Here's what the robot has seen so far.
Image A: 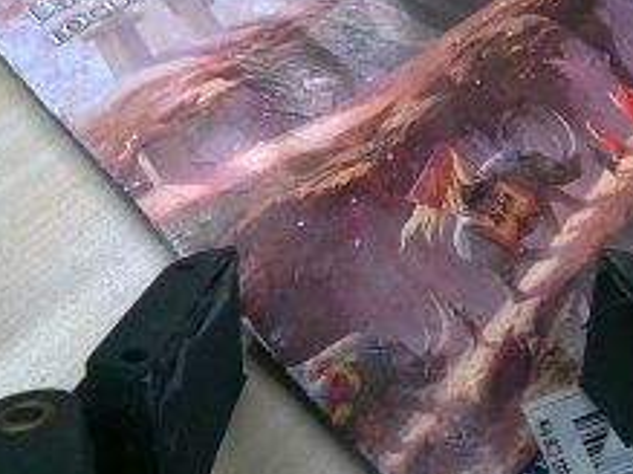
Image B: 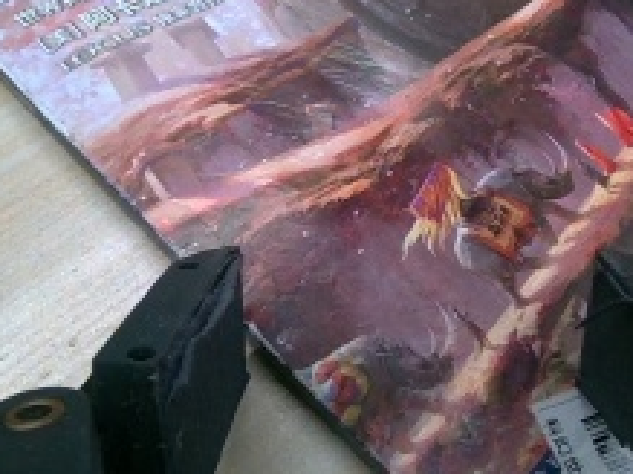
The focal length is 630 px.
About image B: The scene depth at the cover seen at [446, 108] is 0.137 metres.
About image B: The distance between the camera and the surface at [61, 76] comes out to 0.140 metres.
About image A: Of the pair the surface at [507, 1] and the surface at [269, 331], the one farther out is the surface at [507, 1].
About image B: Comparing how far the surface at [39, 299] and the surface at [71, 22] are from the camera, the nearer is the surface at [39, 299].
